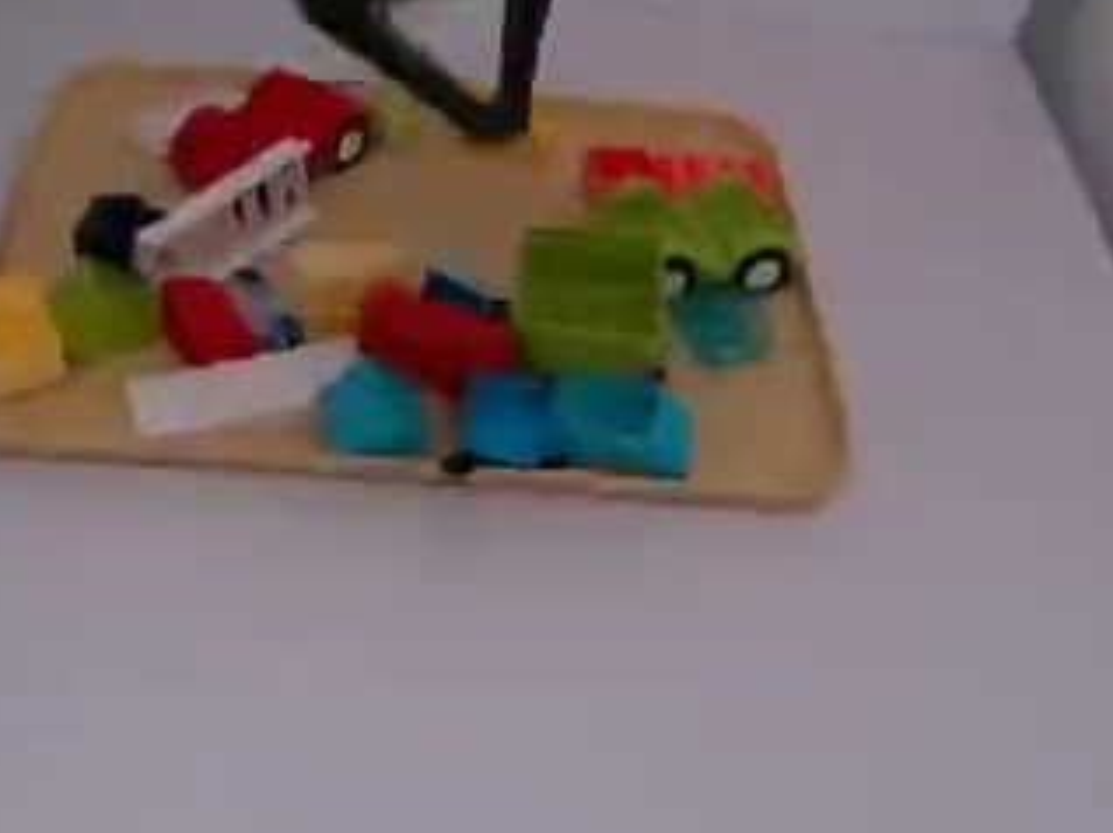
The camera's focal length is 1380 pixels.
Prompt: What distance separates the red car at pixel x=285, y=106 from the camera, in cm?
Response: About 68.2 cm.

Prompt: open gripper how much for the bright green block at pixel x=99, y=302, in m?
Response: About 0.043 m.

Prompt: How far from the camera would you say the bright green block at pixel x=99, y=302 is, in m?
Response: About 0.572 m.

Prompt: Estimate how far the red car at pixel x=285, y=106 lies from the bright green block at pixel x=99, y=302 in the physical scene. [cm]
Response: About 15.7 cm.

